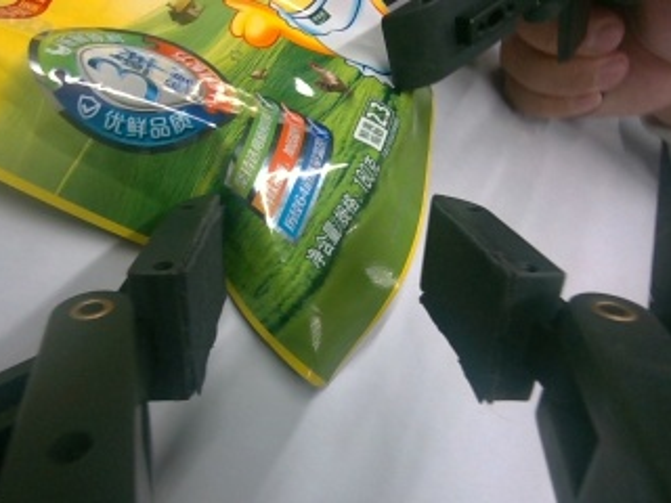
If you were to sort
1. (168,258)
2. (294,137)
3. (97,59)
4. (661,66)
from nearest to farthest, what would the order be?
(168,258), (97,59), (294,137), (661,66)

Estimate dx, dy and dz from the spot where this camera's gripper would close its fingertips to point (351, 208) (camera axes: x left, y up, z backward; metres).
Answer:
(-0.008, 0.007, -0.013)

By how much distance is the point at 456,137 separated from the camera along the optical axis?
7.75 inches

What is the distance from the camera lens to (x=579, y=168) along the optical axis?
24.8cm

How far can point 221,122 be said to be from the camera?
0.345 feet

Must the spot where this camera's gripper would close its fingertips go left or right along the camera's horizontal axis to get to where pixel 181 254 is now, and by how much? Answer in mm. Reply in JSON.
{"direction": "left", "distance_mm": 21}

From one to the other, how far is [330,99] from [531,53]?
120 mm

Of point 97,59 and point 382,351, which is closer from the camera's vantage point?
point 97,59

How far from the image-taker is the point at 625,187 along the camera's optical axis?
0.880ft

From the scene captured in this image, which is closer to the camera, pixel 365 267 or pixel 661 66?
pixel 365 267

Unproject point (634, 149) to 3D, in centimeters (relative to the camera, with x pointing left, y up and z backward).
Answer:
(-19.0, 6.5, -30.5)

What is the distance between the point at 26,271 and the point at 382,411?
0.288 feet

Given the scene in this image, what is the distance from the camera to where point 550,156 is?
0.237 metres

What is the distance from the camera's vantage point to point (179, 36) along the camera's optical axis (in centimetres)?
10.9

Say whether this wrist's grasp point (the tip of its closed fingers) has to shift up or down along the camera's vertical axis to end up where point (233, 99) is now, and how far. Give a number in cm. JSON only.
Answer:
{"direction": "up", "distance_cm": 3.3}

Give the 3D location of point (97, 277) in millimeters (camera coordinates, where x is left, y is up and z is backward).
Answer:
(51, -6, -93)

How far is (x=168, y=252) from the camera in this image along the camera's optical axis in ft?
0.241

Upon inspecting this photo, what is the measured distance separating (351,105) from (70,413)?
105 mm

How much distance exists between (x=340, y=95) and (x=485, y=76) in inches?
5.62

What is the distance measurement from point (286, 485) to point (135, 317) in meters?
0.052

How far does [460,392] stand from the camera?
133mm

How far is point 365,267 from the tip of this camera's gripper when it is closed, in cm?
2.1

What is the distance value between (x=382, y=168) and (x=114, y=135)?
2.73 inches

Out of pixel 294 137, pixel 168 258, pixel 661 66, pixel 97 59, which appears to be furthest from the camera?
pixel 661 66

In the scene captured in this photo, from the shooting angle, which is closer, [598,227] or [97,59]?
[97,59]

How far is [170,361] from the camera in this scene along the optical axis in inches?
2.86

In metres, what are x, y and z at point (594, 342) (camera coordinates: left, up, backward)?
(-0.036, -0.013, -0.066)
